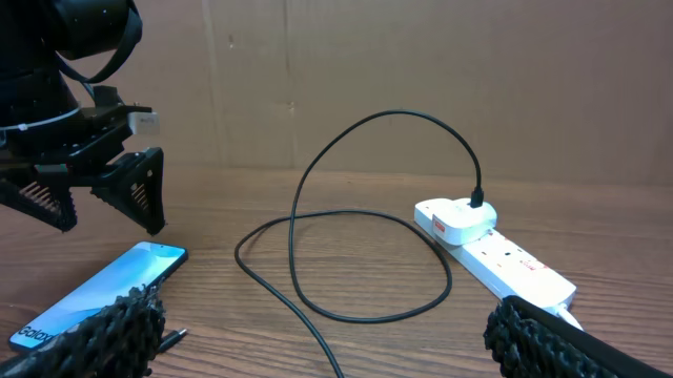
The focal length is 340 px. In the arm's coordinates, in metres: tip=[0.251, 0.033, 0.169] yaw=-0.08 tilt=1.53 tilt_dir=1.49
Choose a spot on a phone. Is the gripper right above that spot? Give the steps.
Phone: at (150, 261)
Spot straight below the gripper: below the picture
Error right in the picture ≈ -0.215 m
Error up in the picture ≈ 0.240 m
Picture right, in the arm's axes = (cos(yaw), sin(yaw)) = (cos(-0.08), sin(-0.08)) = (0.997, -0.080)
Picture up, in the arm's axes = (-sin(yaw), cos(yaw)) = (0.080, 0.997)
Move = error right * picture right + error up * picture up = -0.215 * (0.997, -0.080) + 0.240 * (0.080, 0.997) = (-0.195, 0.256) m
New position = tip + move = (0.251, 0.033) + (-0.195, 0.256) = (0.056, 0.289) m
Distance to move = sqrt((-0.195)^2 + 0.256^2) = 0.322 m
Lined up (within 0.02 m)? 0.322 >= 0.02, so no
